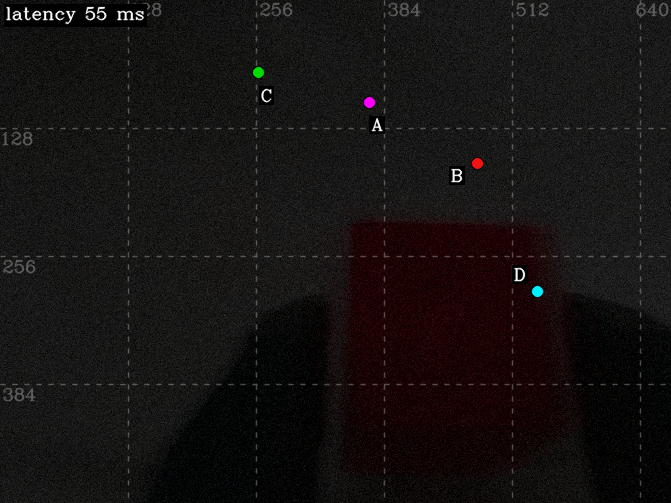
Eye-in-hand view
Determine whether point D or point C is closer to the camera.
Point D
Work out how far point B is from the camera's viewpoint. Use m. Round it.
0.13 metres
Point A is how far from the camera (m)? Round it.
0.14 metres
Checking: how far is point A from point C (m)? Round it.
0.03 metres
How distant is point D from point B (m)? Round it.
0.05 metres
